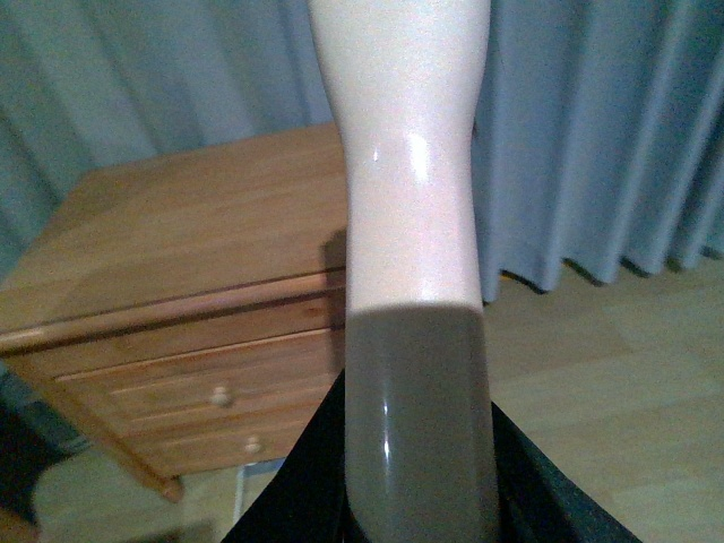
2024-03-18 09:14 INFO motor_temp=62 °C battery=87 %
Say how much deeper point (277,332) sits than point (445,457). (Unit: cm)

Around 43.3 centimetres

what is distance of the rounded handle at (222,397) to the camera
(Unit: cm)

Around 55.4 centimetres

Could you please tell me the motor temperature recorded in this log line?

The recorded motor temperature is 62 °C.

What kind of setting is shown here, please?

An indoor room with curtains

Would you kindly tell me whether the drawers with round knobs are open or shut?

The drawers are shut.

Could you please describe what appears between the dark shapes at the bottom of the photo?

A smooth, glossy, pale rounded object sits between them.

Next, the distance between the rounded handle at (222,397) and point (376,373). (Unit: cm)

Around 53.0 centimetres

